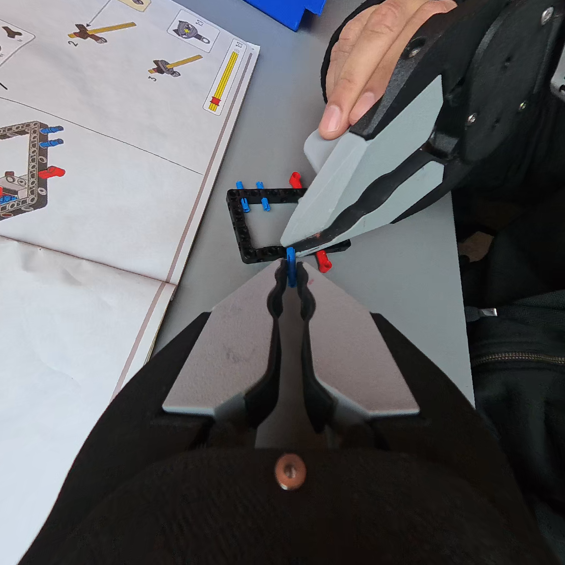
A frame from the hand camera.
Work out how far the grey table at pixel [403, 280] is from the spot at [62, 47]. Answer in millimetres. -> 305mm
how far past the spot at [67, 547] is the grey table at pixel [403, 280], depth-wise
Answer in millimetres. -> 188mm
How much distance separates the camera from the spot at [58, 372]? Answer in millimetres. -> 122mm
